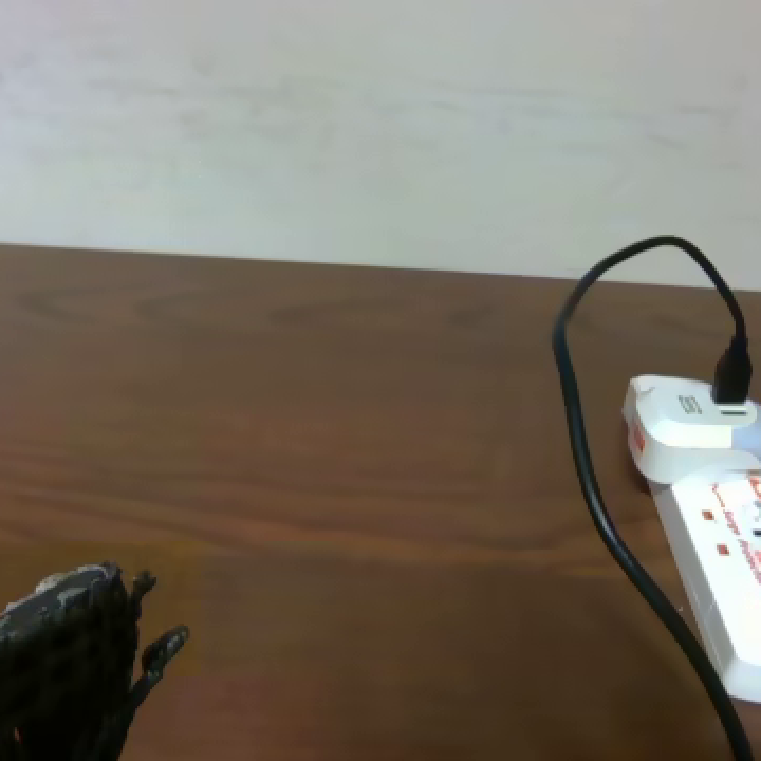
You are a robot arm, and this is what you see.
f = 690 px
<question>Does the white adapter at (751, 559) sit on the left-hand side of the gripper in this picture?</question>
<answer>No</answer>
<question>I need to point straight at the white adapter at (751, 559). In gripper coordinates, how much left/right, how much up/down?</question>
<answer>Right by 12.8 centimetres / down by 13.2 centimetres</answer>
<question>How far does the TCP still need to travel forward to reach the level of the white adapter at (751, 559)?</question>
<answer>Approx. 17.6 centimetres</answer>
